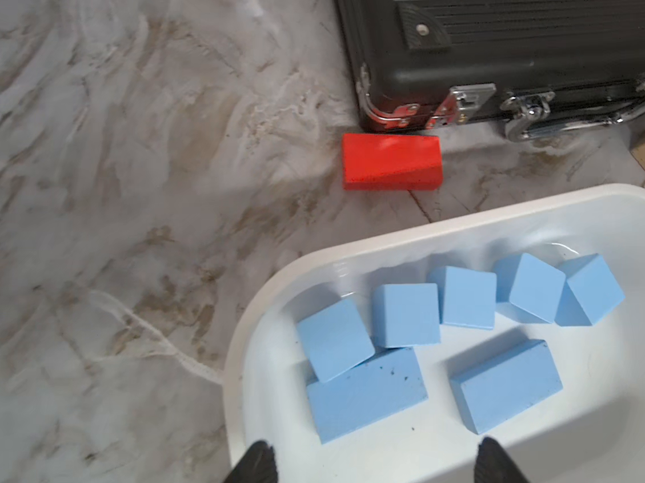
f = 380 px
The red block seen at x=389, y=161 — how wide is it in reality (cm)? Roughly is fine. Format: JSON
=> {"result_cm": 3}
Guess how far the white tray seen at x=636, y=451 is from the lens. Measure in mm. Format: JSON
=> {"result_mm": 232}
